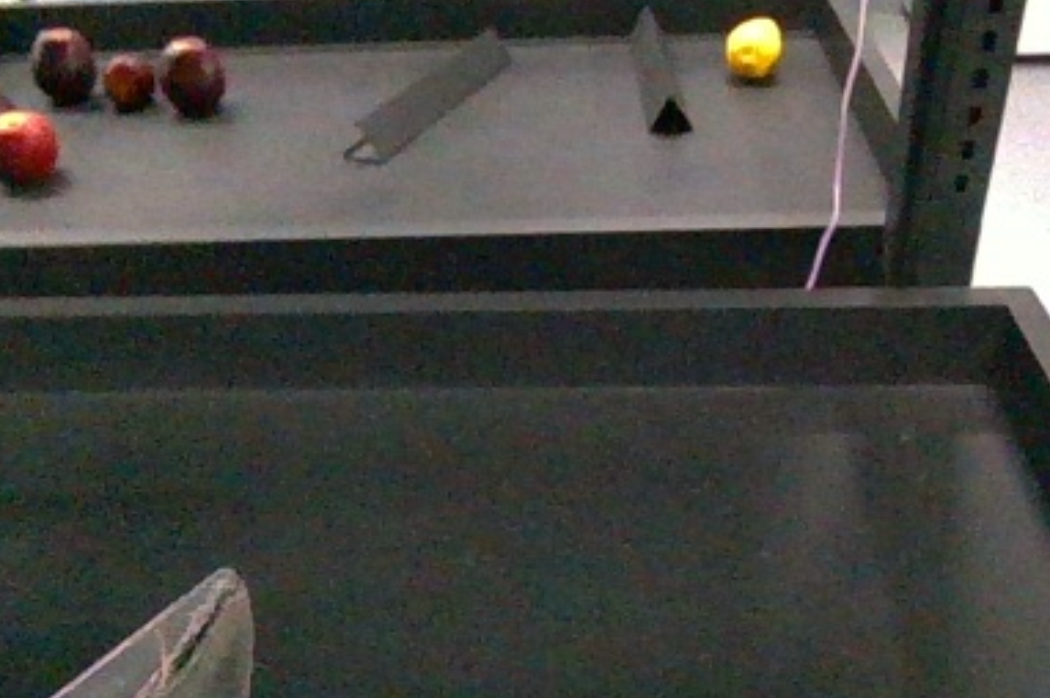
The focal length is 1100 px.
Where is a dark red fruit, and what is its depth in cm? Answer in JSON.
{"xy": [64, 64], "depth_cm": 135.5}
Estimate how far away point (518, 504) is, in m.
0.715
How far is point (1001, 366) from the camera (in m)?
0.784
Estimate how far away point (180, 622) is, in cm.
8.7
